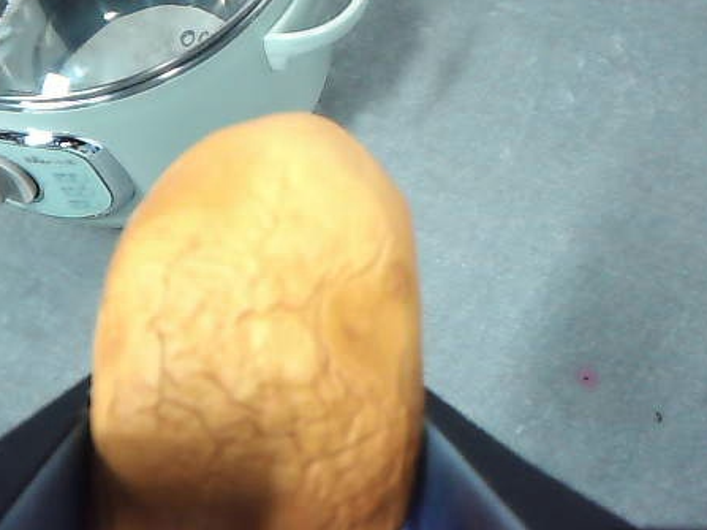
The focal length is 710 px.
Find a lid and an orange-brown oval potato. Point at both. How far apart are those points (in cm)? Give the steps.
Lid: at (2, 8), depth ≈ 43.2 cm
Orange-brown oval potato: at (258, 356), depth ≈ 8.8 cm
Gap in the image plane ≈ 22.2 cm
Depth gap = 43.2 - 8.8 = 34.4 cm
Distance = √(gap in the image plane² + depth gap²) = √(22.2² + 34.4²) = 40.9 cm
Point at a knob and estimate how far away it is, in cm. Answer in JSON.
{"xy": [2, 181], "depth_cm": 36.5}
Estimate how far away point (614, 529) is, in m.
0.081
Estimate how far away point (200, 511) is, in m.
0.089
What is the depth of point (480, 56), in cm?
46.5
